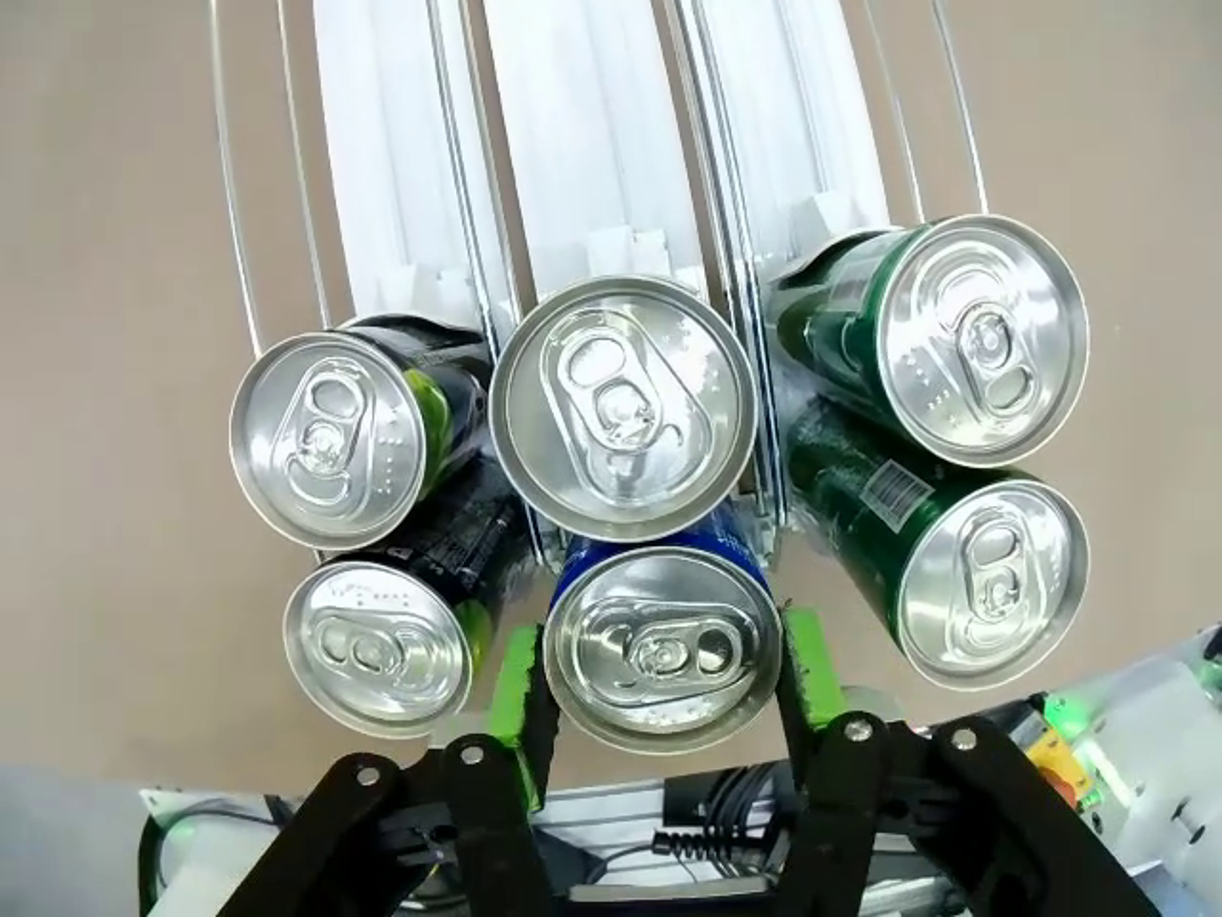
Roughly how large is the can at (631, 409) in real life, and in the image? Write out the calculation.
Real size ≈ 5.1 cm
Endpoints: (489, 409), (757, 409)
Apparent size = 757 - 489 = 268 px
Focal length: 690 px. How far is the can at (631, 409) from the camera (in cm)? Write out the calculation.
Distance from the camera = focal length · real size / apparent size = 690 · 5.1 / 268 = 13.1 cm
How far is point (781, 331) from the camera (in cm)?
24.0
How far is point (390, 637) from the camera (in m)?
0.16
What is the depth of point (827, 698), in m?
0.11
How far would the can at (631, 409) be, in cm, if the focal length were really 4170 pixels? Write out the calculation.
Distance from the camera = focal length · real size / apparent size = 4170 · 5.1 / 268 = 79.4 cm
